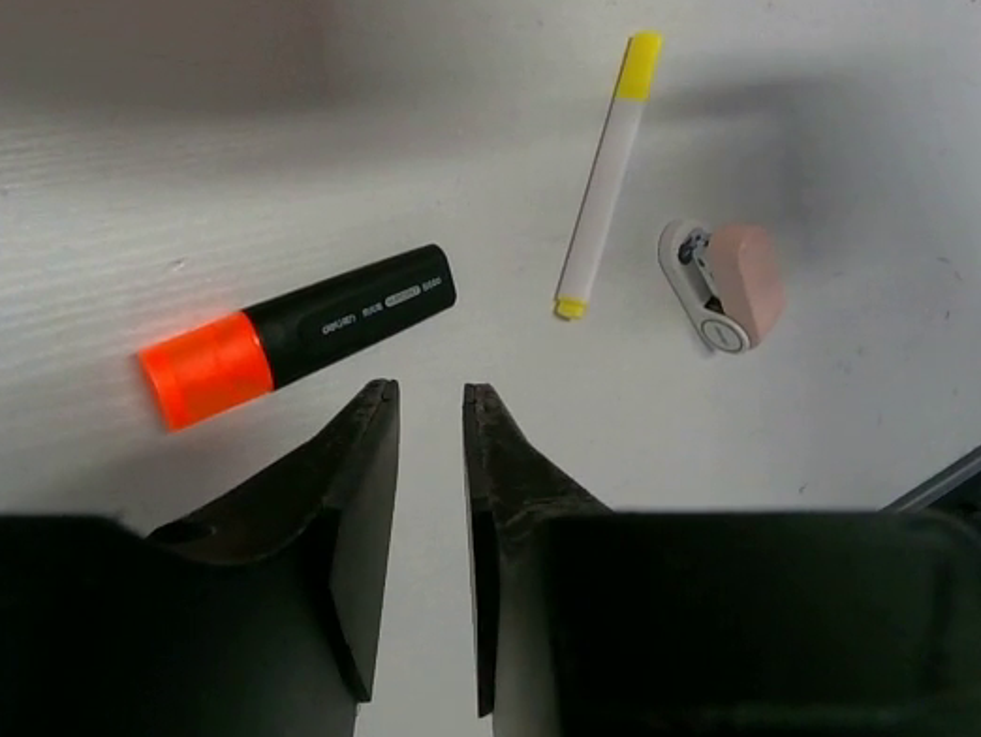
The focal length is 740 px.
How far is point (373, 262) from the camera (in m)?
0.26
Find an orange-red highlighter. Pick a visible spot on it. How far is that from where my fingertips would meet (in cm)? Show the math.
Where the fingertips would meet: at (429, 398), depth ≈ 14.9 cm
Orange-red highlighter: at (241, 356), depth ≈ 21.9 cm
Forward = object depth − fingertip depth = 21.9 − 14.9 = 7.0 cm
Right of the fingertips ≈ -5.8 cm
Down from the fingertips ≈ -0.5 cm
Distance = √(forward² + right² + down²) = √(7.0² + (-5.8)² + (-0.5)²) = 9.1 cm
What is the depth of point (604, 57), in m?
0.30
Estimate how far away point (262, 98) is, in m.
0.23
